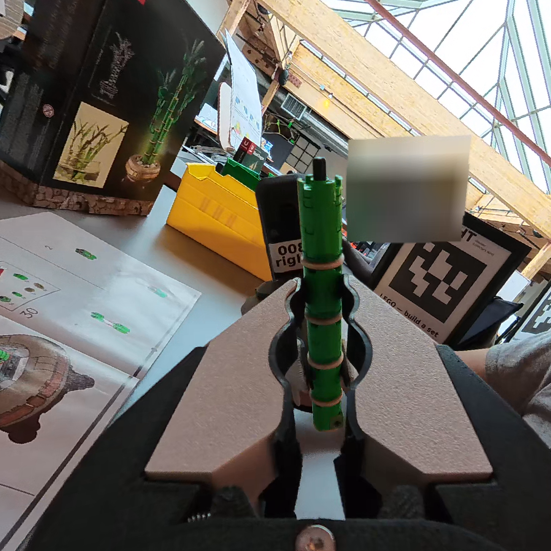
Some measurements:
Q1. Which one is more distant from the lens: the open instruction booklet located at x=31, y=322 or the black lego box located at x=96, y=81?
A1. the black lego box

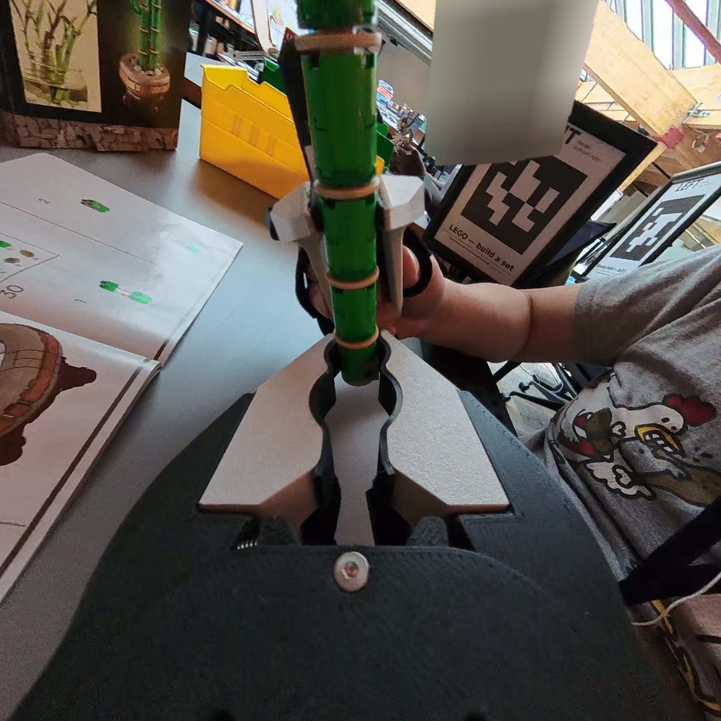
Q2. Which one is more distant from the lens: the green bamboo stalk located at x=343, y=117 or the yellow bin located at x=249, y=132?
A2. the yellow bin

